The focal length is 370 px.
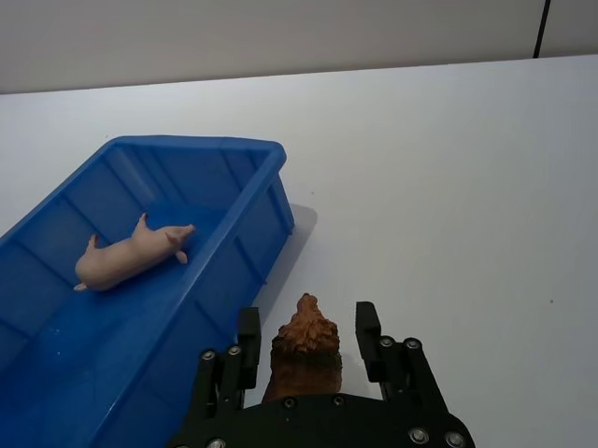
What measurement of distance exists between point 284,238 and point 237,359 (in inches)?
5.79

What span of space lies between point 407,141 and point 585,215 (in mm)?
148

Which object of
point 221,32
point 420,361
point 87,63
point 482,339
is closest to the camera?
point 420,361

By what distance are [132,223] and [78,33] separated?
16.70 inches

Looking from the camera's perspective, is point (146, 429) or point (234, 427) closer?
point (234, 427)

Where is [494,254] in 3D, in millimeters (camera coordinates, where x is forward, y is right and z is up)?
(235, 127, -19)

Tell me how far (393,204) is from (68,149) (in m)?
0.464

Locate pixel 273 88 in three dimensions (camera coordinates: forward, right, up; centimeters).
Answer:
(47.5, -3.1, 17.7)

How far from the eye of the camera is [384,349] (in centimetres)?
14.8

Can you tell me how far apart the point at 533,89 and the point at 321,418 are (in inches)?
14.21

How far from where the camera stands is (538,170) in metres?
0.272

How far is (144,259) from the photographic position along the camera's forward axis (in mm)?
287

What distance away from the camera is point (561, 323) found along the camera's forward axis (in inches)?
7.75

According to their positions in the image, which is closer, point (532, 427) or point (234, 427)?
point (234, 427)

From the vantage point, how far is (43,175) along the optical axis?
483 millimetres

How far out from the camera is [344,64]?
460 mm

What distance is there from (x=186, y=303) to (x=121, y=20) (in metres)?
0.522

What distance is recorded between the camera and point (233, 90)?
502mm

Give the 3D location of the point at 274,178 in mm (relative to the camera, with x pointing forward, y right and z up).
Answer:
(242, -15, 30)

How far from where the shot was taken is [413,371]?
0.460ft

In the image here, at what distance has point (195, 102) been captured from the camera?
508mm

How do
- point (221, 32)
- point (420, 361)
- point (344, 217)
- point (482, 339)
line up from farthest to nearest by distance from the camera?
point (221, 32) → point (344, 217) → point (482, 339) → point (420, 361)

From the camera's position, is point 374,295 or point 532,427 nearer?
point 532,427
